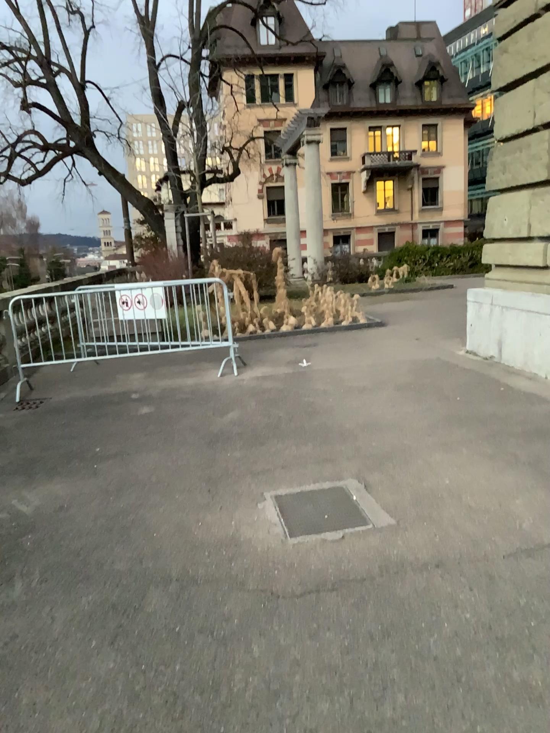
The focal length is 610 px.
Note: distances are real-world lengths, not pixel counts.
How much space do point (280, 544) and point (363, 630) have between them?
30.7 inches

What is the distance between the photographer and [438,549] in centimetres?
277

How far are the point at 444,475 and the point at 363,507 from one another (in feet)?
2.03

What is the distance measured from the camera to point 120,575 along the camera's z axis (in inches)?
111

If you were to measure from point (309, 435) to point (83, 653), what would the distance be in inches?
102

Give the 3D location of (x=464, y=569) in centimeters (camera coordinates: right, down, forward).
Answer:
(81, 90, 258)

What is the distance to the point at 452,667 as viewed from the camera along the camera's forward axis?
6.64 feet

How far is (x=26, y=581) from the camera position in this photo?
9.36 feet

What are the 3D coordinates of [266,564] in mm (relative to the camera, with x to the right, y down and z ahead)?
(-34, 945, 2793)

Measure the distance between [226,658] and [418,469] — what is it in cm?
194

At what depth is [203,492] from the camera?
370 cm

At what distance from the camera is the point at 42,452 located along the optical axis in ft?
15.7

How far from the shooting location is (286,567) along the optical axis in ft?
9.03

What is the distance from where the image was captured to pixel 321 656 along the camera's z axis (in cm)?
213

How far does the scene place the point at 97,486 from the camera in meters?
3.94

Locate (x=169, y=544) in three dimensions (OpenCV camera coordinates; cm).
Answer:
(-53, 94, 308)

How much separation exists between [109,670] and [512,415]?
3.50 m
